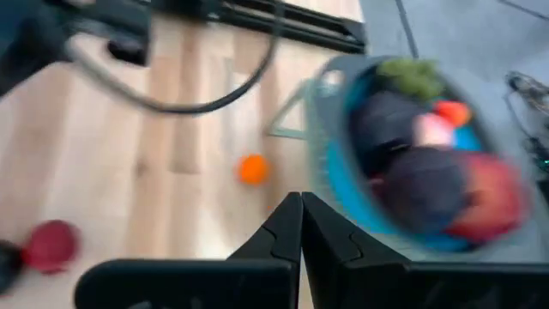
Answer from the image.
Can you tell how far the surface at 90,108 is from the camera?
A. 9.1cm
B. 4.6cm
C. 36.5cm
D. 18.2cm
C
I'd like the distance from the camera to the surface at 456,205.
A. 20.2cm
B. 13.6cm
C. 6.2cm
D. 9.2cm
A
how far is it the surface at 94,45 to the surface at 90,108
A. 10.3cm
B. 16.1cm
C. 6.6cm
A
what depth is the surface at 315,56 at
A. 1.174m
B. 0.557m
B
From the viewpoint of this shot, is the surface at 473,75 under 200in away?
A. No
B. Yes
B
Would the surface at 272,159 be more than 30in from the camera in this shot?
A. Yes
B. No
B
